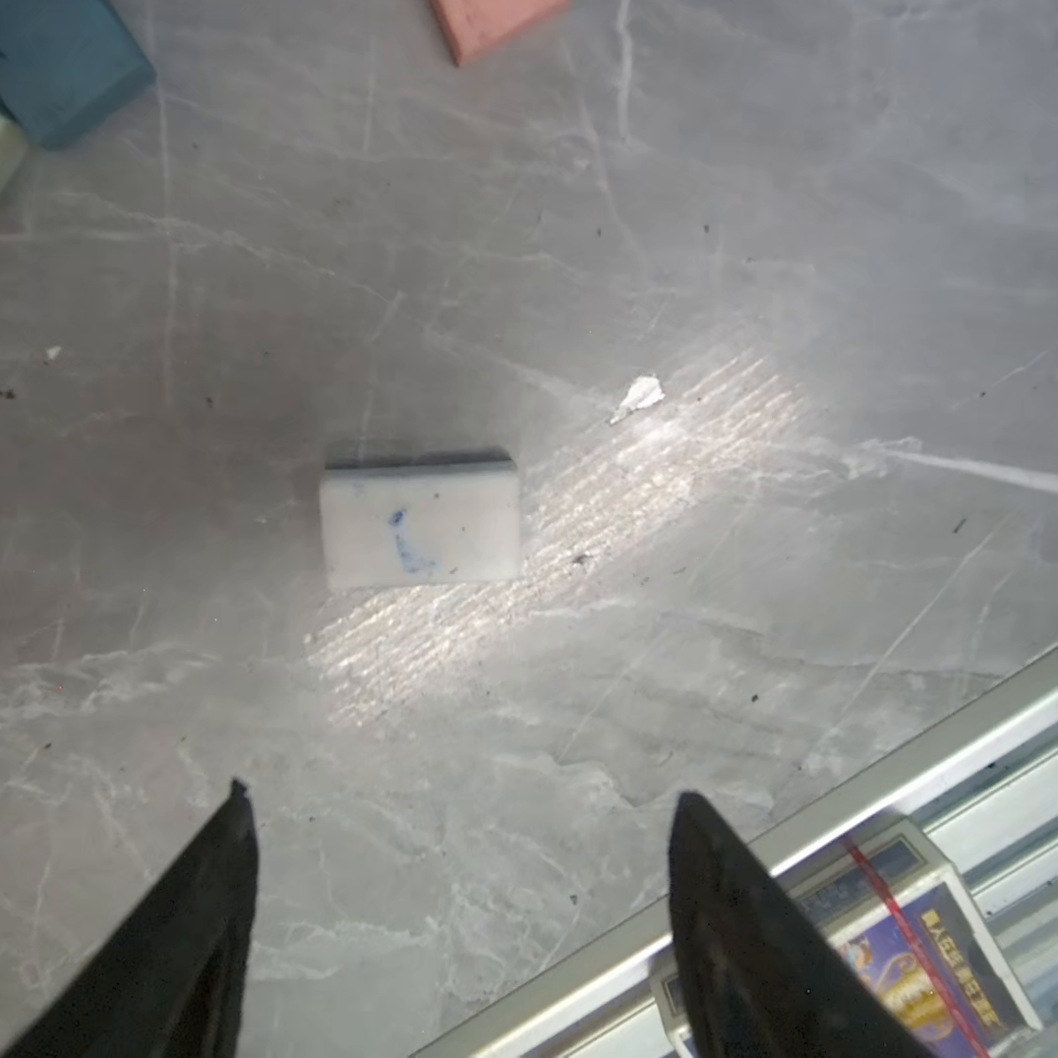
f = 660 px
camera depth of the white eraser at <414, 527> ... 6 in
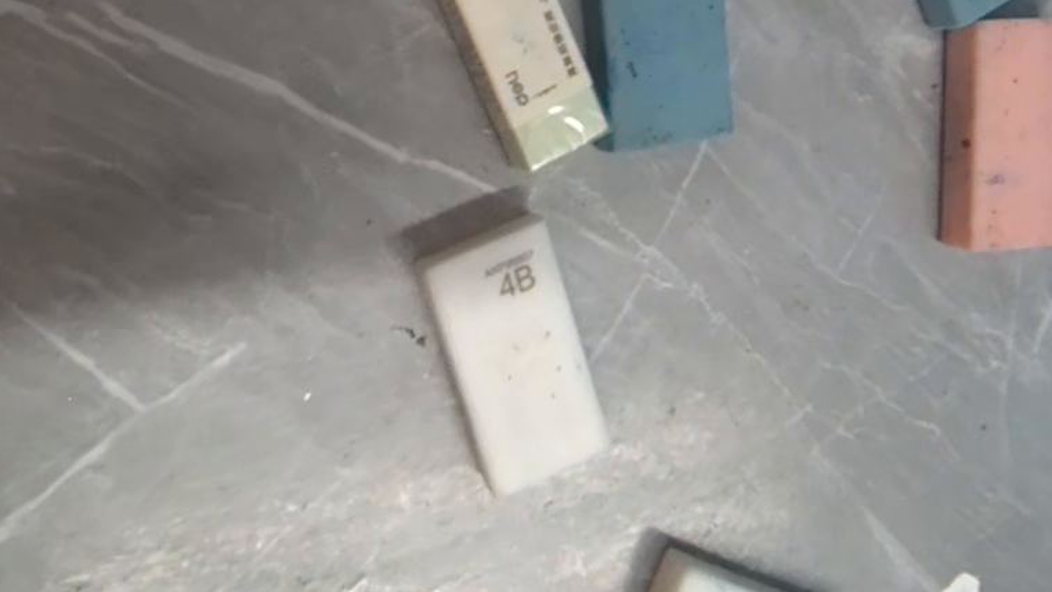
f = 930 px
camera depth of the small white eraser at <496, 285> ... 7 in
